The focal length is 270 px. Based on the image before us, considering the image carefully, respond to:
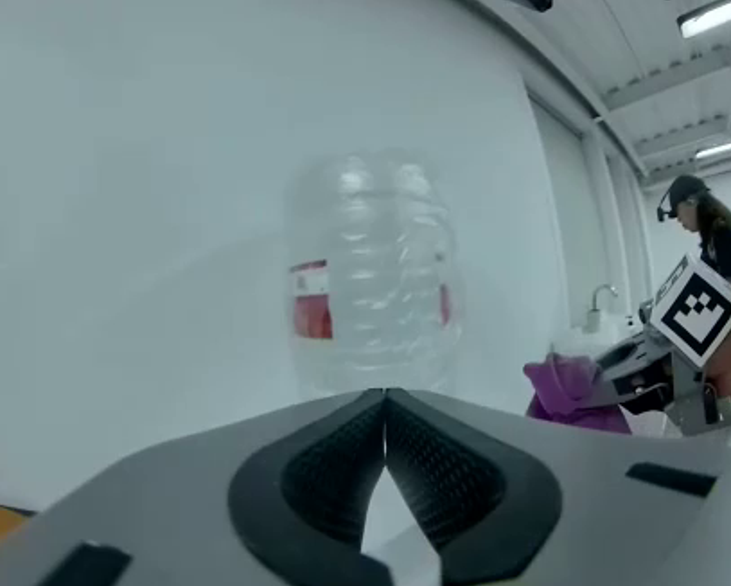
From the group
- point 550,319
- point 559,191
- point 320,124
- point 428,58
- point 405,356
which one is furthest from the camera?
point 559,191

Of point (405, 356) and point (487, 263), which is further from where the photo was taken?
point (487, 263)

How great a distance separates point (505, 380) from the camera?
937 millimetres

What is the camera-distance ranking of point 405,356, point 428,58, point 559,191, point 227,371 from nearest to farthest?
1. point 405,356
2. point 227,371
3. point 428,58
4. point 559,191

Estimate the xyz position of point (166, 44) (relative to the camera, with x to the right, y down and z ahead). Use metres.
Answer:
(-0.538, -0.621, 0.439)

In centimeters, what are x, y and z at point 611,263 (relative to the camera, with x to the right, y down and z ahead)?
(246.4, -22.2, 212.1)

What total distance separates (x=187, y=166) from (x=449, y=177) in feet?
2.584

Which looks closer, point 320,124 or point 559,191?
point 320,124

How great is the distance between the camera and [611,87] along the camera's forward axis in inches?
65.89

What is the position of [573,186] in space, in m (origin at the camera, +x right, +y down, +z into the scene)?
(1.853, -0.903, 1.898)

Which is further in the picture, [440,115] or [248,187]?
[440,115]

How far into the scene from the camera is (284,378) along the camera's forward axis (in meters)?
0.584

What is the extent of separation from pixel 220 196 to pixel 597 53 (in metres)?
3.036

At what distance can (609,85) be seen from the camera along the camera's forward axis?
1.655 meters

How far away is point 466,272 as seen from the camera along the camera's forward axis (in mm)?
860

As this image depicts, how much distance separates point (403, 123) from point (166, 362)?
3.016 feet

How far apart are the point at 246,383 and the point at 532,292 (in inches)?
43.70

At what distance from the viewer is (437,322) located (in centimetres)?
33.1

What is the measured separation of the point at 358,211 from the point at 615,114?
358.4 cm

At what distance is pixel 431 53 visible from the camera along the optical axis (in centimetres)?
87.4

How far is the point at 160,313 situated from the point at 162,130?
403 mm

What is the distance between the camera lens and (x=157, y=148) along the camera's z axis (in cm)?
46.2

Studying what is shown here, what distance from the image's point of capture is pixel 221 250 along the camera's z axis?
53.2 cm
